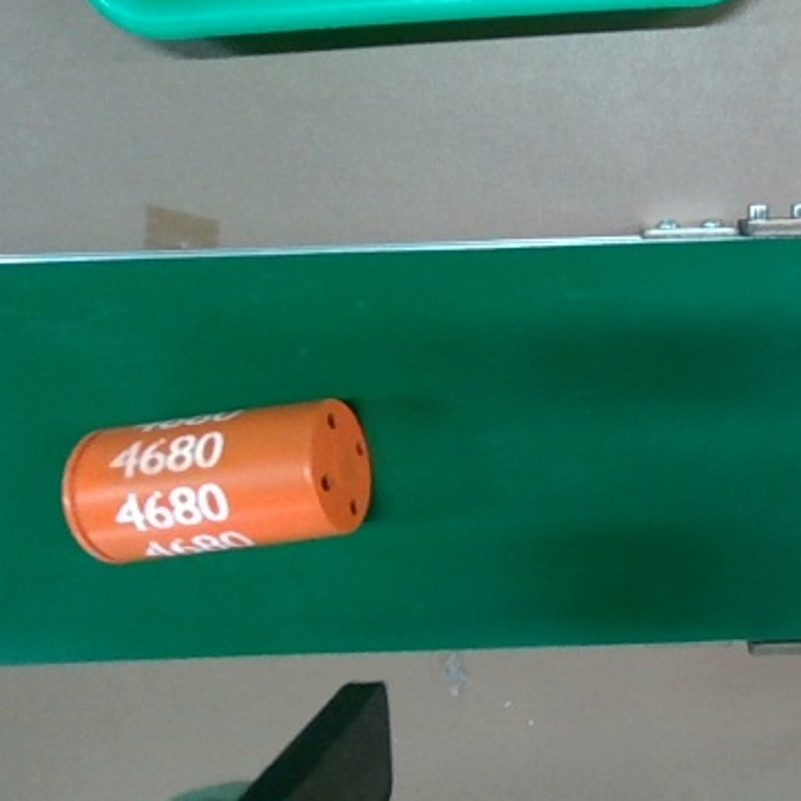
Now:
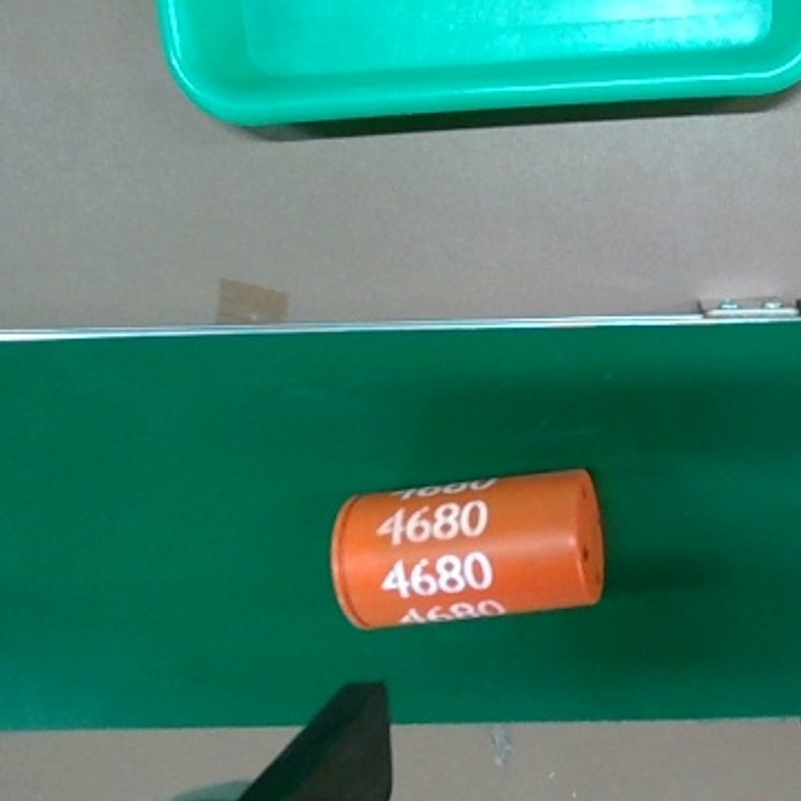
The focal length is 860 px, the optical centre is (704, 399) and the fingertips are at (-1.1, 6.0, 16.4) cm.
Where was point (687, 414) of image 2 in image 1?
[622, 338]
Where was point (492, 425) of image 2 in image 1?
[421, 352]
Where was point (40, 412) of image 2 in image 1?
out of view
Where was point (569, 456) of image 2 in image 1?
[497, 384]
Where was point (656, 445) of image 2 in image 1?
[589, 371]
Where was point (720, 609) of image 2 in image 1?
[660, 537]
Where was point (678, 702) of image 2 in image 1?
[627, 628]
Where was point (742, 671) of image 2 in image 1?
[685, 596]
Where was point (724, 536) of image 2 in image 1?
[661, 464]
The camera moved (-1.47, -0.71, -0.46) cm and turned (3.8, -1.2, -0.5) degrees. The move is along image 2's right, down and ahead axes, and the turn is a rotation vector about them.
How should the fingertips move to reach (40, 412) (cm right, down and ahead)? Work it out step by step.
In image 1: out of view, so can't triangulate
Estimated depth ≈ 29.7 cm
Right of the camera ≈ -23.3 cm
Down from the camera ≈ 0.5 cm
From the fingertips = (right, down, depth) - fingertips = (-23.3, 0.5, 29.7) - (-1.1, 6.0, 16.4) = (-22.2, -5.5, 13.3) cm
Is that point where the fingertips would close? no
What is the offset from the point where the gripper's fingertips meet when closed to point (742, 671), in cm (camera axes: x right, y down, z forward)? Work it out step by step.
In image 1: (685, 596)
Lens distortion: small
Without the rotation = (685, 596) rotated by (-3.8, 1.2, 0.5) degrees = (701, 657)
Disparity in x = 701 - 742 = -41 px
Pixels from centre = 701 - 704 = -3 px
Depth = (focal length × move right - pixels from centre × move ahead) / disparity = (860 × (-1.47) - (-3) × (-0.46)) / (-41) = (-1264.2 - 1.38) / (-41) = -1265.58 / (-41) = 30.9 cm
Right of the camera = (x - centre x) × depth / focal length = (742 - 704) × 30.9 / 860 = 1.4 cm
Down from the camera = (y - centre y) × depth / focal length = (671 - 399) × 30.9 / 860 = 9.8 cm
From the fingertips = (right, down, depth) - fingertips = (1.4, 9.8, 30.9) - (-1.1, 6.0, 16.4) = (2.5, 3.8, 14.5) cm
Is that point where the fingertips would close? no
